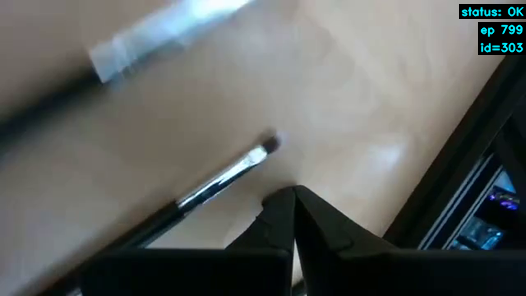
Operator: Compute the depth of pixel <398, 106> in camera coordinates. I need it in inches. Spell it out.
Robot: Five inches
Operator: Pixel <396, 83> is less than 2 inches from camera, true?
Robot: No
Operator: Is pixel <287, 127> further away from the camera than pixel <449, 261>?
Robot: Yes
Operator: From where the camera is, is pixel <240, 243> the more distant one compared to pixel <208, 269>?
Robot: Yes
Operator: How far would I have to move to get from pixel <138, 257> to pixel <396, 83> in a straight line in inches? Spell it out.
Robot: Five inches
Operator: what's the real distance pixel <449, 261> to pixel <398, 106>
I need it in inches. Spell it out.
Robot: Four inches
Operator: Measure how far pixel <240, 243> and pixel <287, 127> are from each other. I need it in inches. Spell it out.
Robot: Two inches
